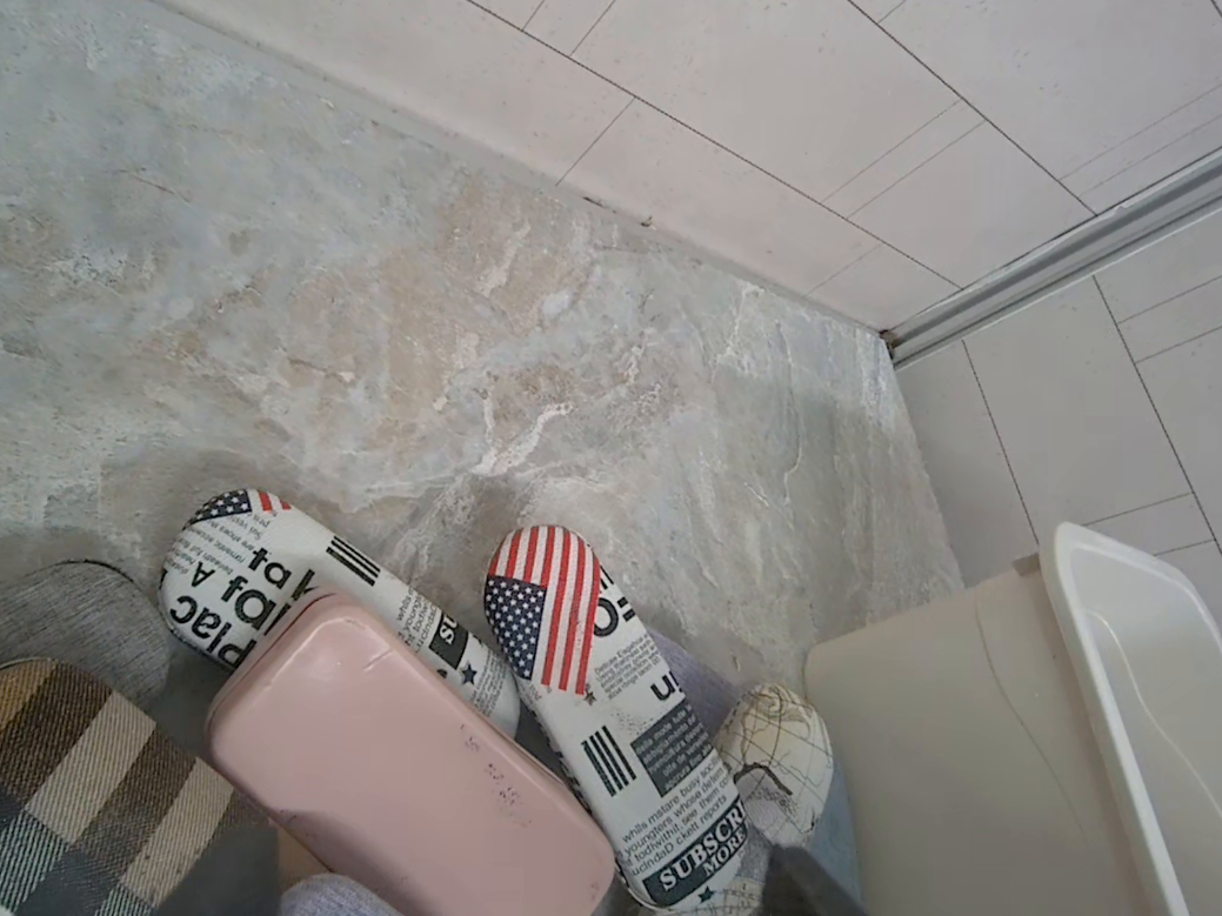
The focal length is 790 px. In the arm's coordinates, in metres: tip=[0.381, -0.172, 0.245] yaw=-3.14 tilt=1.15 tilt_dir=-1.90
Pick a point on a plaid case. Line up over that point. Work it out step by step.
Plaid case: pixel (53, 816)
Going straight down, the gripper lands at: (101, 906)
Offset right in the image ≈ -0.028 m
Offset up in the image ≈ 0.017 m
Image right, in the arm's axes = (cos(yaw), sin(yaw)) = (cos(-3.14), sin(-3.14)) = (-1.000, -0.002)
Image up, in the arm's axes = (-sin(yaw), cos(yaw)) = (0.002, -1.000)
Move = offset right · image right + offset up · image up = -0.028 · (-1.000, -0.002) + 0.017 · (0.002, -1.000) = (0.028, -0.017) m
New position = tip + move = (0.381, -0.172) + (0.028, -0.017) = (0.409, -0.189) m
Length of the move = √(0.028² + (-0.017)²) = 0.033 m
Lined up to begin with (within 0.02 m)? 0.033 ≥ 0.02, so no
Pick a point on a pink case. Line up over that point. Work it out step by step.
Pink case: pixel (351, 742)
Going straight down, the gripper lands at: (101, 906)
Offset right in the image ≈ 0.058 m
Offset up in the image ≈ 0.045 m
Image right, in the arm's axes = (cos(yaw), sin(yaw)) = (cos(-3.14), sin(-3.14)) = (-1.000, -0.002)
Image up, in the arm's axes = (-sin(yaw), cos(yaw)) = (0.002, -1.000)
Move = offset right · image right + offset up · image up = 0.058 · (-1.000, -0.002) + 0.045 · (0.002, -1.000) = (-0.058, -0.045) m
New position = tip + move = (0.381, -0.172) + (-0.058, -0.045) = (0.323, -0.217) m
Length of the move = √((-0.058)² + (-0.045)²) = 0.073 m
Lined up to begin with (within 0.02 m)? 0.073 ≥ 0.02, so no
